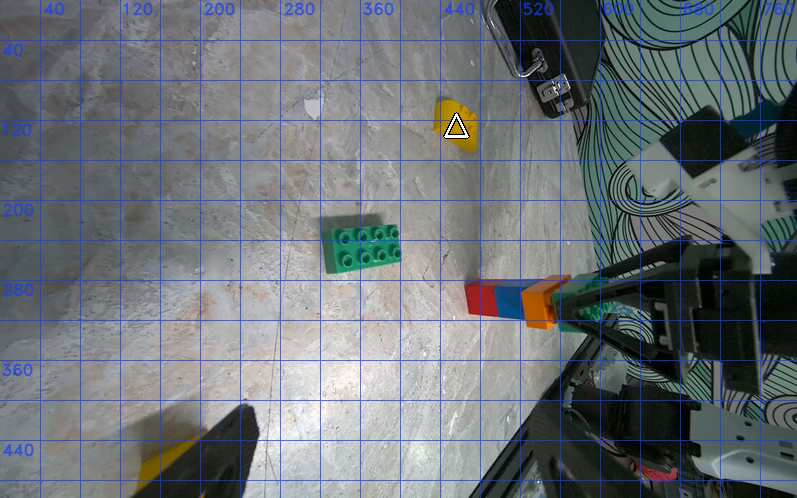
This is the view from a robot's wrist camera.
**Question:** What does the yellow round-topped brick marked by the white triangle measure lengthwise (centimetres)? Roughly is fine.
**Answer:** about 6 cm

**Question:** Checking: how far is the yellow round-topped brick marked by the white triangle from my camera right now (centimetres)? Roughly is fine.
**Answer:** about 31 cm

